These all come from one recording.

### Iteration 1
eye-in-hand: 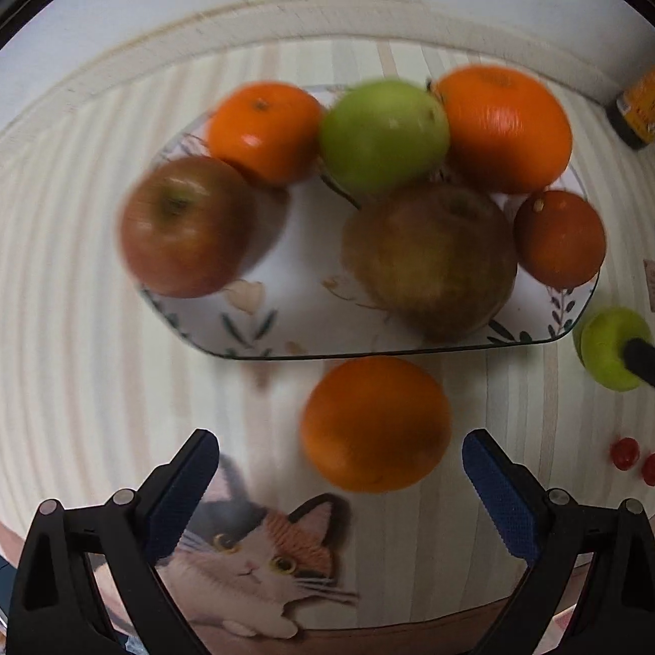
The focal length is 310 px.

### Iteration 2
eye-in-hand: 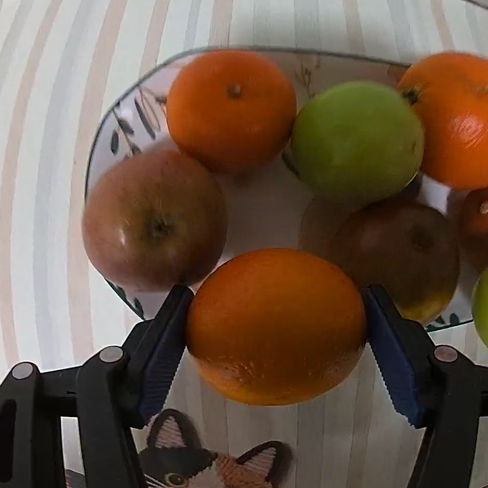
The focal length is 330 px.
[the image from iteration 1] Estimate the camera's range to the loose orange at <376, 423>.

0.107 m

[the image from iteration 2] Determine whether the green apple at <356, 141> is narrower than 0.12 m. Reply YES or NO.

YES

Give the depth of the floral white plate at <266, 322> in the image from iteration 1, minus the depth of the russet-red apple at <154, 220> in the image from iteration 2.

0.041 m

